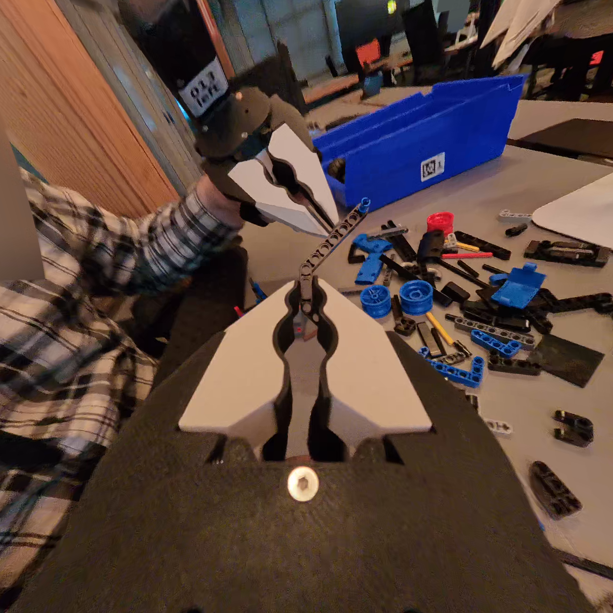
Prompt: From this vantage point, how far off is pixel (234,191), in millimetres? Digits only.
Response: 207

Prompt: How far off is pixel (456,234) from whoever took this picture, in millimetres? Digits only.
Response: 313

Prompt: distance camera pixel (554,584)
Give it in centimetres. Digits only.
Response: 4.1

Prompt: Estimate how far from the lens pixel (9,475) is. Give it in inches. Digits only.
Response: 6.8

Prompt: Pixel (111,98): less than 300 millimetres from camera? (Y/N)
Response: N

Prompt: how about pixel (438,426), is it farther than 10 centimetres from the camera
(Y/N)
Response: N

